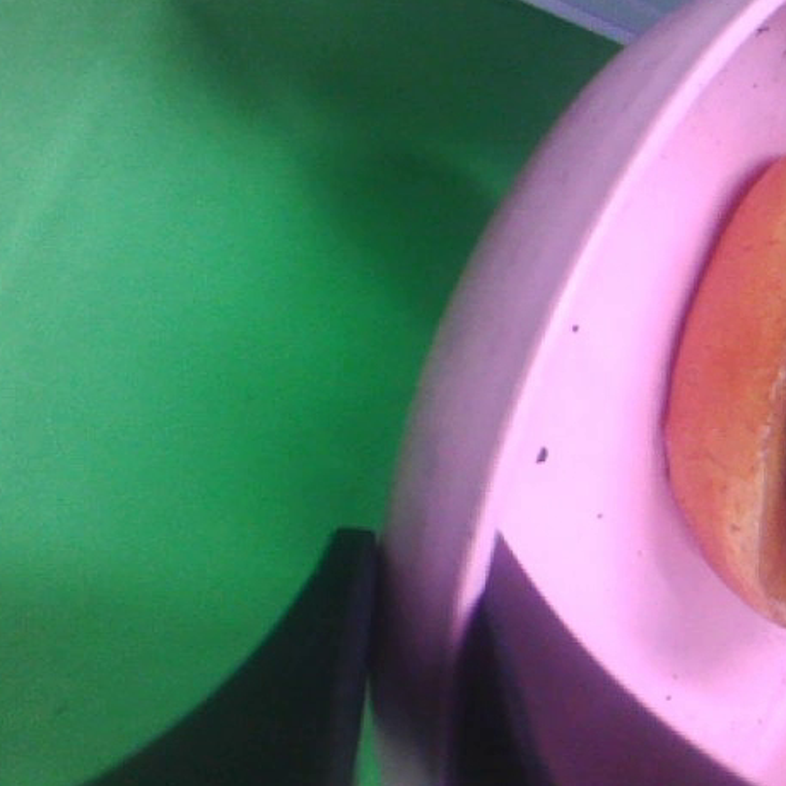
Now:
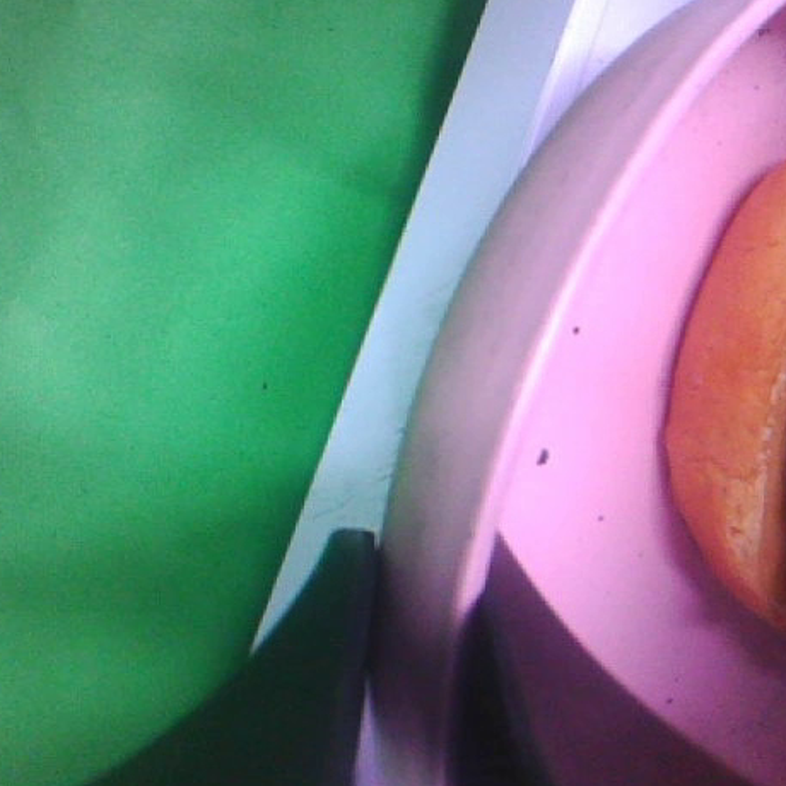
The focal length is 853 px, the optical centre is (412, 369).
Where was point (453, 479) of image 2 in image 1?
moved
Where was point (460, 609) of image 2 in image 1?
moved
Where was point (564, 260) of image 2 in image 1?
moved
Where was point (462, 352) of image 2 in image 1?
moved
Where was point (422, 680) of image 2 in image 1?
on the gripper
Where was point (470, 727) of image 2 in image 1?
on the gripper
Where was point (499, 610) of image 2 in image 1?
on the gripper
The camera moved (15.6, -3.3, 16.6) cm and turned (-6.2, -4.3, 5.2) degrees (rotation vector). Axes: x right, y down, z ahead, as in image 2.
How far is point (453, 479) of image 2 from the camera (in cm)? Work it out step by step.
In image 1: it moved, so can't triangulate
Estimated depth ≈ 9.9 cm
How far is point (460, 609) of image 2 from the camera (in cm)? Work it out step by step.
In image 1: it moved, so can't triangulate
Estimated depth ≈ 9.4 cm
